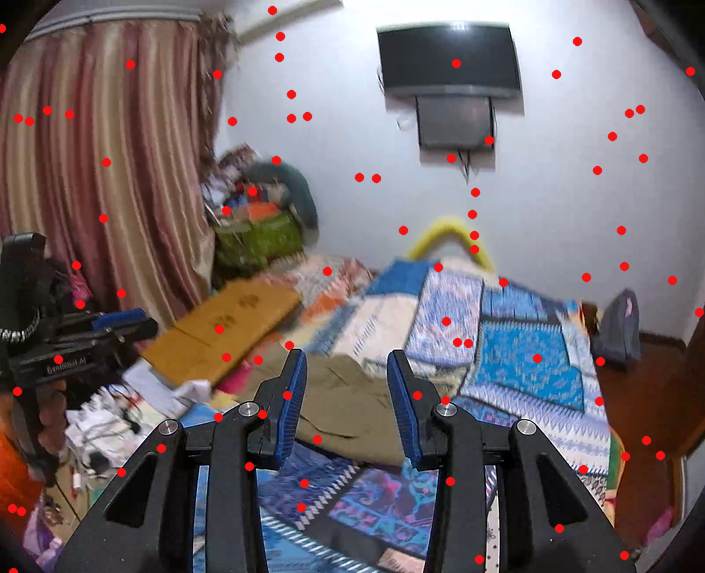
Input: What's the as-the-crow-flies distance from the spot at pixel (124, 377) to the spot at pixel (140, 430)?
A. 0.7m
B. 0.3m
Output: B
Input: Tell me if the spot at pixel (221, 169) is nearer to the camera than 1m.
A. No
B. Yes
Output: A
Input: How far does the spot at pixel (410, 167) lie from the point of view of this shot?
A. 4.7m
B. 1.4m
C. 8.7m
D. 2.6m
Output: B
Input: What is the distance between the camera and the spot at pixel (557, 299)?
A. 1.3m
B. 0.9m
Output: A
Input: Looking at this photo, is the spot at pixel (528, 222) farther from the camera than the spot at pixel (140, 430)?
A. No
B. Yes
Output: B
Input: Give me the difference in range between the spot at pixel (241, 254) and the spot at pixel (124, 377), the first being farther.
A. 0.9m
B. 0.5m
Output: A
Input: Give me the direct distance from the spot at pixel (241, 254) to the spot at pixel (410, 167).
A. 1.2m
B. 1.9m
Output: A
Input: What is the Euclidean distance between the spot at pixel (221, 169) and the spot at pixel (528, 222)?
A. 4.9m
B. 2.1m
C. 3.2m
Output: B
